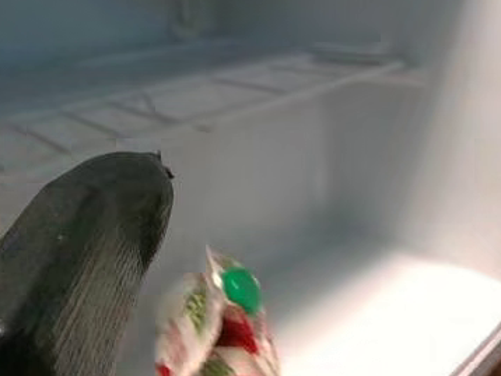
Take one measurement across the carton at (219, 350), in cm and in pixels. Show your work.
True size ≈ 6.6 cm
Edge pixels: (156, 357), (273, 346)
Size in the image = sqrt((273 - 156)^2 + (357 - 346)^2) = 118 px
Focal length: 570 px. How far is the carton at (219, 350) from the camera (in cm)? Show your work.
Distance from the camera = focal length * true size / size in the image = 570 * 6.6 / 118 = 31.9 cm
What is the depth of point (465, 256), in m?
0.466
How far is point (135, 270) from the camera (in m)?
0.085
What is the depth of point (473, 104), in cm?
43.2
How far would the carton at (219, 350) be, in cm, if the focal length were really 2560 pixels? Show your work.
Distance from the camera = focal length * true size / size in the image = 2560 * 6.6 / 118 = 143.2 cm
